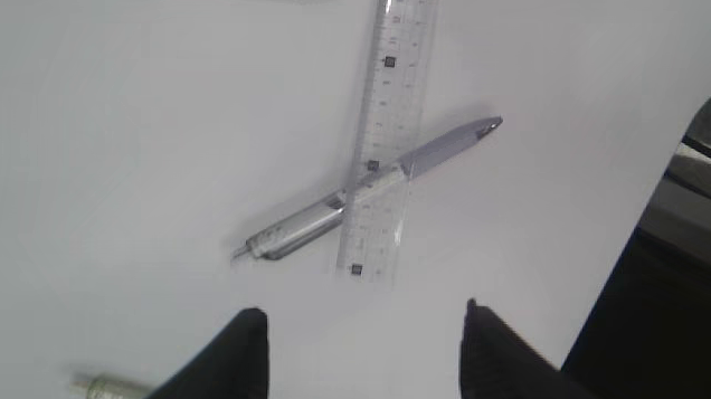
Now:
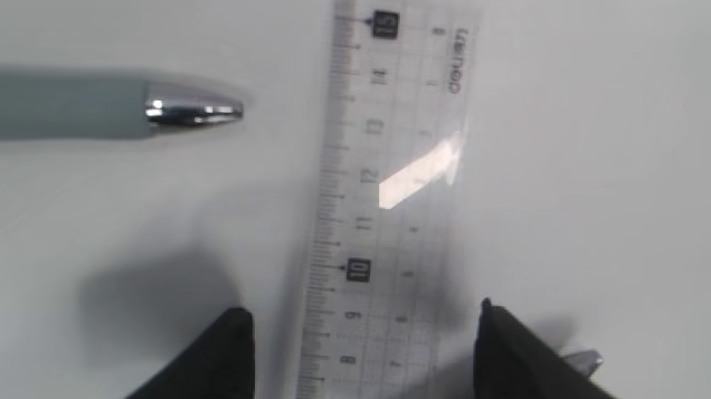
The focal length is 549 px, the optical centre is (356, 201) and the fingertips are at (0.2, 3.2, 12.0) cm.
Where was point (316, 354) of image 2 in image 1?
[369, 99]
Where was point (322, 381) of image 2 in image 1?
[371, 112]
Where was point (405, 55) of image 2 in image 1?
out of view
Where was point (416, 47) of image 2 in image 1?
out of view
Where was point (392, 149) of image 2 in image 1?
[407, 8]
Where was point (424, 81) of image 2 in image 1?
out of view
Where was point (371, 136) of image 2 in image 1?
[398, 2]
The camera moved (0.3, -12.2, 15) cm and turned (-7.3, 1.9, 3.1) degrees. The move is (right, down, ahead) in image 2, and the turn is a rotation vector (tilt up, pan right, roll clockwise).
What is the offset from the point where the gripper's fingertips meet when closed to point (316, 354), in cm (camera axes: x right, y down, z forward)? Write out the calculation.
Match in image 1: (369, 99)
Lens distortion: small
Without the rotation = (369, 99) rotated by (7.3, -1.9, -3.1) degrees = (343, 24)
Disparity in y = 24 - 354 = -330 px
Pixels from centre = 24 - 201 = -177 px
Depth = (focal length * move down - pixels from centre * move ahead) / disparity = (549 * (-12.2) - (-177) * 15) / (-330) = (-6697.8 - (-2655)) / (-330) = -4042.8 / (-330) = 12.3 cm
Right of the camera = (x - centre x) * depth / focal length = (316 - 356) * 12.3 / 549 = -0.9 cm
Down from the camera = (y - centre y) * depth / focal length = (354 - 201) * 12.3 / 549 = 3.4 cm
From the fingertips = (right, down, depth) - fingertips = (-0.9, 3.4, 12.3) - (0.2, 3.2, 12.0) = (-1.1, 0.2, 0.3) cm
Is that point where the fingertips would close? yes
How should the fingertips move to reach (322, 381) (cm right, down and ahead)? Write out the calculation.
Match in image 1: (371, 112)
Lens distortion: small
Without the rotation = (371, 112) rotated by (7.3, -1.9, -3.1) degrees = (346, 38)
Disparity in y = 38 - 381 = -343 px
Pixels from centre = 38 - 201 = -163 px
Depth = (focal length * move down - pixels from centre * move ahead) / disparity = (549 * (-12.2) - (-163) * 15) / (-343) = (-6697.8 - (-2445)) / (-343) = -4252.8 / (-343) = 12.4 cm
Right of the camera = (x - centre x) * depth / focal length = (322 - 356) * 12.4 / 549 = -0.8 cm
Down from the camera = (y - centre y) * depth / focal length = (381 - 201) * 12.4 / 549 = 4.1 cm
From the fingertips = (right, down, depth) - fingertips = (-0.8, 4.1, 12.4) - (0.2, 3.2, 12.0) = (-1.0, 0.9, 0.4) cm
Is that point where the fingertips would close? yes
